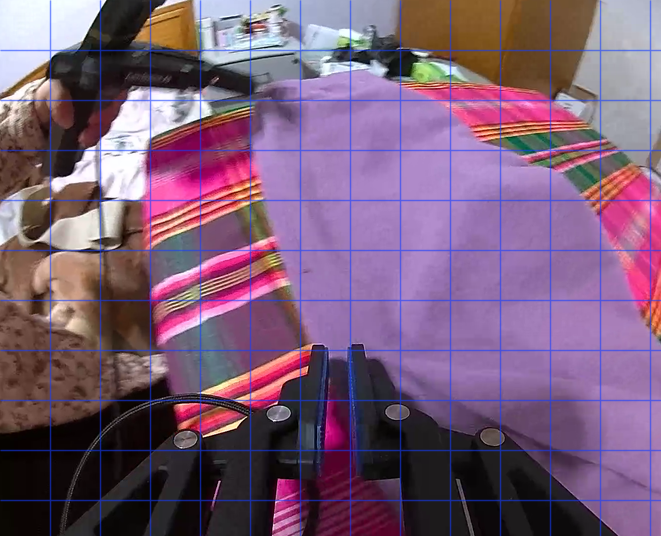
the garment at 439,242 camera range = 15.6 centimetres
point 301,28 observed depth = 119.7 centimetres
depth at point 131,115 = 79.7 centimetres
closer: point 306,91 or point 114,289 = point 306,91
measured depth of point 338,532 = 9.1 centimetres
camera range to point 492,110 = 34.8 centimetres
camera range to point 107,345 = 33.1 centimetres
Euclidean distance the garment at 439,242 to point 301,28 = 161.3 centimetres
